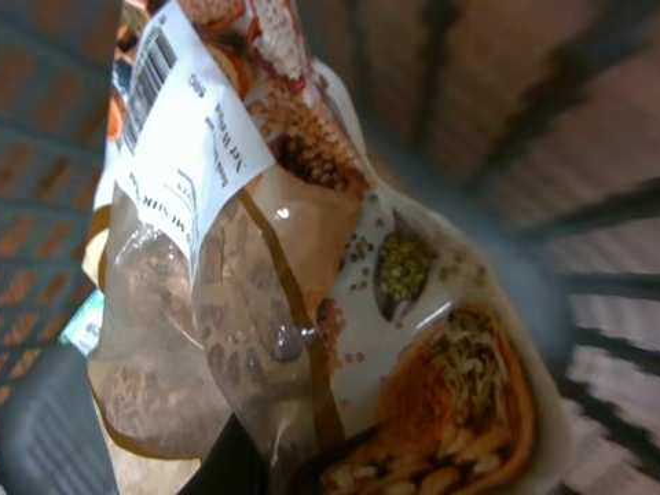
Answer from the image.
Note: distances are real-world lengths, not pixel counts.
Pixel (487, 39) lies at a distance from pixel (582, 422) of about 22.3 cm.
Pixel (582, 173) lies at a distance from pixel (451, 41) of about 10.5 cm.
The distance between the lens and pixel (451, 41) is 26.6 cm.
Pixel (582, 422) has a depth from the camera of 26.0 cm.
